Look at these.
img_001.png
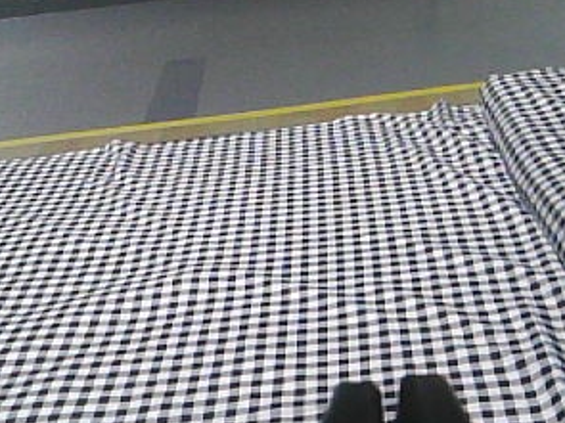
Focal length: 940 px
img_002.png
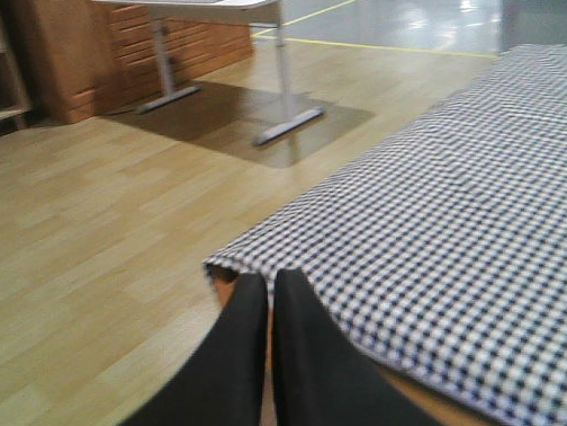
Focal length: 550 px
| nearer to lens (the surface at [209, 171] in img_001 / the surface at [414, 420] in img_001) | the surface at [414, 420] in img_001 |
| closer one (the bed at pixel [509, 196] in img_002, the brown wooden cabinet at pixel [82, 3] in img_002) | the bed |
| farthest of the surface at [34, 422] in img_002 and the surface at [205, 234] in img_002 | the surface at [205, 234] in img_002 |
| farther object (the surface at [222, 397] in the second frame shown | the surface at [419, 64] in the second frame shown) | the surface at [419, 64] in the second frame shown |
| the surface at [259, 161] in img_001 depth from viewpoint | 1.41 m |
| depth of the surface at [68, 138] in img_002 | 3.13 m |
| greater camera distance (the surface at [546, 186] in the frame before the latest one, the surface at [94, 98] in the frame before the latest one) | the surface at [94, 98] in the frame before the latest one |
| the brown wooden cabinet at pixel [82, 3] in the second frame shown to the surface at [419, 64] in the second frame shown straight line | 2.15 m |
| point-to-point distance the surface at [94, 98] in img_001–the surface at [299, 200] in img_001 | 2.39 m |
